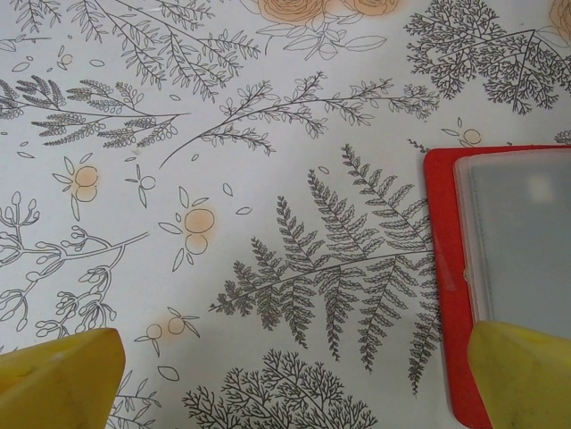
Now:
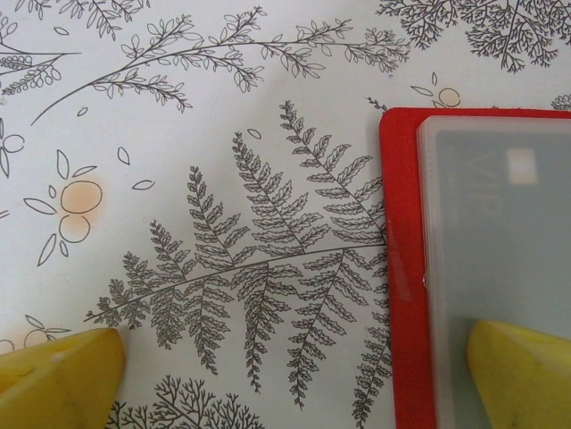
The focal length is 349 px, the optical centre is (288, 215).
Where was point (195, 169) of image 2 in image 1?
[281, 198]
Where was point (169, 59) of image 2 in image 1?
[256, 115]
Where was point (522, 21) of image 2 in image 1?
[528, 73]
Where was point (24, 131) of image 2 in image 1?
[154, 173]
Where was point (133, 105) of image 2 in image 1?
[232, 151]
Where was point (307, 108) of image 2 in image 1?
[362, 149]
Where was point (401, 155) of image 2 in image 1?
[437, 184]
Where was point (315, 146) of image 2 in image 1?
[370, 178]
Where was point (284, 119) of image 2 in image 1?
[345, 158]
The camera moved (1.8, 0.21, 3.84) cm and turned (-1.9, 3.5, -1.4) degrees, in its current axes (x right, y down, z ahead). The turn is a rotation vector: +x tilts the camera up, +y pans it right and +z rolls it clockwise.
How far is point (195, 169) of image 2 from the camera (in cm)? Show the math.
In image 1: (281, 198)
Lens distortion: small
With the camera's turn undone = (281, 198) rotated by (1.9, -3.5, 1.4) degrees = (260, 186)
Disparity in x = 260 − 195 = 65 px
Pixels from centre = 260 − 288 = -28 px
Depth = (focal length × move right − pixels from centre × move ahead) ÷ disparity = (349 × 1.8 − (-28) × 3.84) ÷ 65 = (628.2 − (-107.52)) ÷ 65 = 735.72 ÷ 65 = 11.3 cm
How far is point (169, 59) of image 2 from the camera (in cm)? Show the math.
In image 1: (256, 115)
Lens distortion: small
With the camera's turn undone = (256, 115) rotated by (1.9, -3.5, 1.4) degrees = (237, 101)
Disparity in x = 237 − 169 = 68 px
Pixels from centre = 237 − 288 = -51 px
Depth = (focal length × move right − pixels from centre × move ahead) ÷ disparity = (349 × 1.8 − (-51) × 3.84) ÷ 68 = (628.2 − (-195.84)) ÷ 68 = 824.04 ÷ 68 = 12.1 cm
